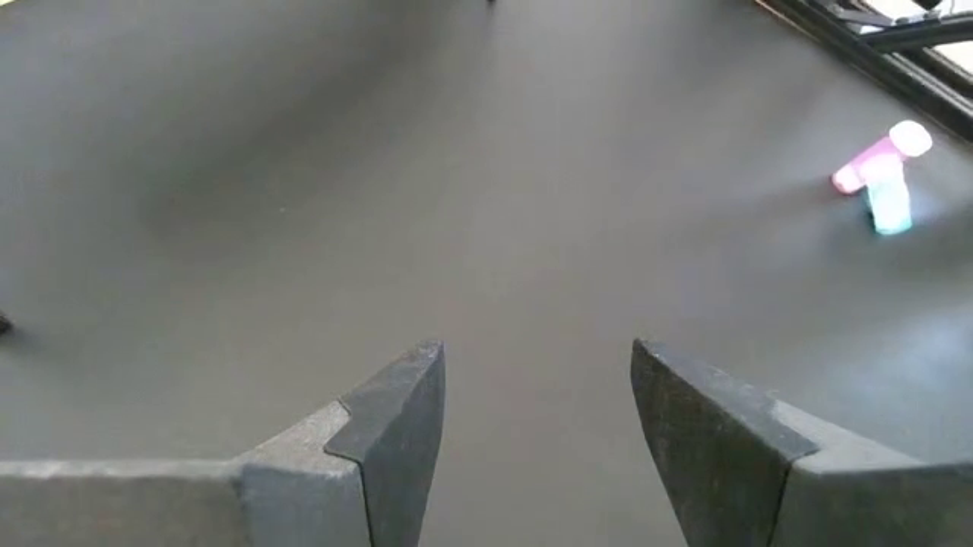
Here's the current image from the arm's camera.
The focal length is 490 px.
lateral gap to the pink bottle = right 11.9 inches
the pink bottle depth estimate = 14.4 inches
